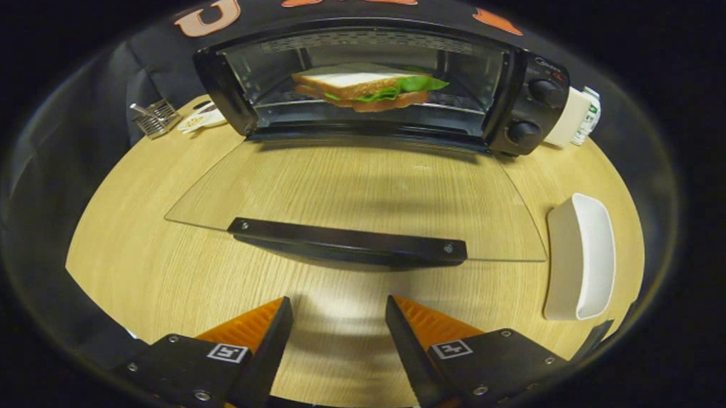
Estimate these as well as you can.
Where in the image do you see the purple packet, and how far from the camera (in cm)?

I can't tell, because I don't see any purple packet.

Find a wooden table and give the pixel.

<161, 270>

